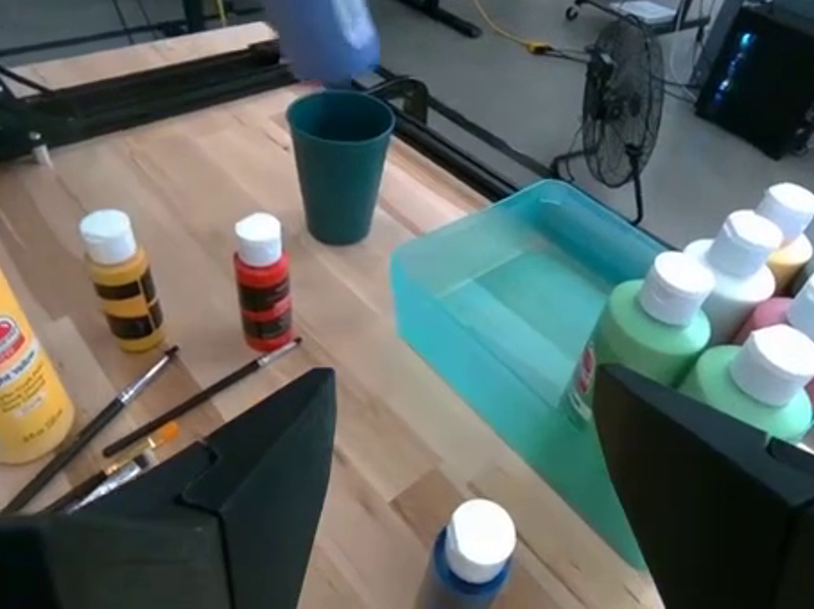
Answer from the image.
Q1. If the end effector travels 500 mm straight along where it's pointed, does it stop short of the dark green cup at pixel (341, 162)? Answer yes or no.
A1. No

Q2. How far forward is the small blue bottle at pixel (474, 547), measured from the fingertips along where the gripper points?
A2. 80 mm

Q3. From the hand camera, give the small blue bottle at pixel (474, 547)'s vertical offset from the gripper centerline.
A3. Down by 119 mm

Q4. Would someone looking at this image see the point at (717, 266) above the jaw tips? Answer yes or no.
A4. Yes

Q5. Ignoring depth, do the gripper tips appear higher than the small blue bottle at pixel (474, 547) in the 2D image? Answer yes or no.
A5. Yes

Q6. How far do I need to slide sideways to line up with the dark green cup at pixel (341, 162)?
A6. Left by 70 mm

